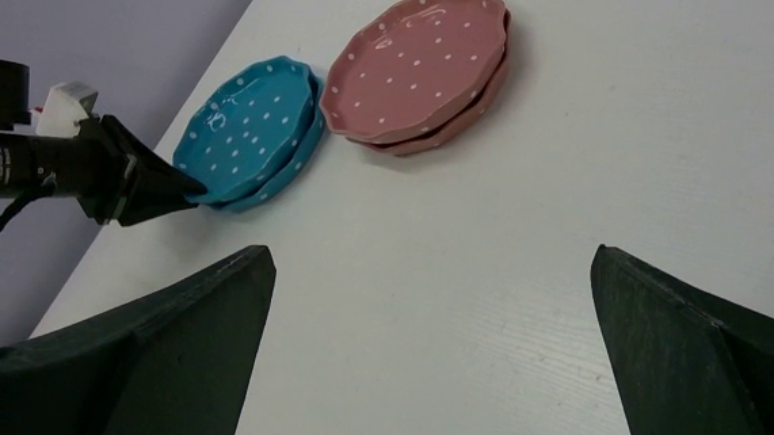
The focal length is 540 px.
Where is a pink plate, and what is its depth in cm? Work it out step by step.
Location: (411, 69)
Edges: (332, 131), (501, 1)
Apparent span = √((501 - 332)² + (131 - 1)²) = 213 px
Physical span ≈ 19.1 cm
Distance = focal length × physical span / apparent span = 540 × 19.1 / 213 = 48.4 cm
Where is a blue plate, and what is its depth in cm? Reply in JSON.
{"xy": [248, 129], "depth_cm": 59.7}
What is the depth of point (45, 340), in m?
0.082
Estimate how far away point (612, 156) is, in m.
0.386
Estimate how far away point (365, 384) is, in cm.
39.5
